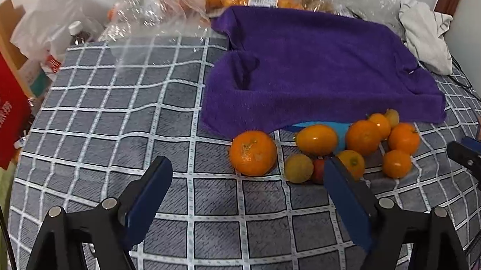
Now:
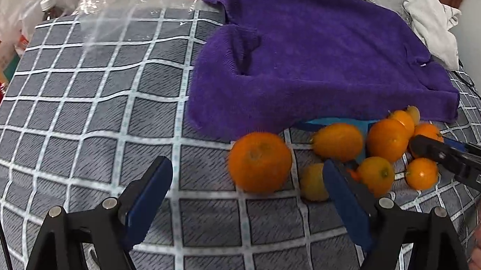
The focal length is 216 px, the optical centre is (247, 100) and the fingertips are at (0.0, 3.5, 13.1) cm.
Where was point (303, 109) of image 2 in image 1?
[291, 115]
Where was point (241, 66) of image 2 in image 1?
[242, 83]
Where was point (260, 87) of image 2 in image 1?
[256, 99]
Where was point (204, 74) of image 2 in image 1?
[213, 90]
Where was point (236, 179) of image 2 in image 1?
[235, 165]
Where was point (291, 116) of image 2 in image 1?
[281, 121]
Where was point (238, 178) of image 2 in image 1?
[236, 165]
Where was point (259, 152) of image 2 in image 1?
[251, 144]
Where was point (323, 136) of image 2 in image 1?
[303, 134]
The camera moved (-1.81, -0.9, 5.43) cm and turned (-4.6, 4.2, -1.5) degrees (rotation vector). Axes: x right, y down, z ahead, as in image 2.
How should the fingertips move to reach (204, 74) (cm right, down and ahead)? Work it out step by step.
Same point in image 1: (213, 90)
Lens distortion: small
With the camera's turn undone = (213, 90) rotated by (4.6, -4.2, 1.5) degrees = (197, 71)
Parallax in x = 197 - 204 = -7 px, too small to triangulate
Depth by eye ≈ 15.9 cm
Right of the camera = (x - centre x) × depth / focal length = (204 - 247) × 15.9 / 216 = -3.2 cm
Down from the camera = (y - centre y) × depth / focal length = (74 - 100) × 15.9 / 216 = -1.9 cm
Offset = (right, down, depth) - fingertips = (-3.2, -1.9, 15.9) - (0.0, 3.5, 13.1) = (-3.2, -5.4, 2.8) cm
Between the fingers? no
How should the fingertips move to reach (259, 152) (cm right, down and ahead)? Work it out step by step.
Same point in image 1: (251, 144)
Lens distortion: small
With the camera's turn undone = (251, 144) rotated by (4.6, -4.2, 1.5) degrees = (234, 126)
Parallax in y = 126 - 152 = -26 px
Pixels from centre = 126 - 100 = 26 px
Depth = (focal length × move down - pixels from centre × move ahead) / parallax = (216 × (-0.9) - 26 × 5.43) / (-26) = (-194.4 - 141.18) / (-26) = -335.58 / (-26) = 12.9 cm
Right of the camera = (x - centre x) × depth / focal length = (259 - 247) × 12.9 / 216 = 0.7 cm
Down from the camera = (y - centre y) × depth / focal length = (152 - 100) × 12.9 / 216 = 3.1 cm
Offset = (right, down, depth) - fingertips = (0.7, 3.1, 12.9) - (0.0, 3.5, 13.1) = (0.7, -0.4, -0.2) cm
Between the fingers? yes
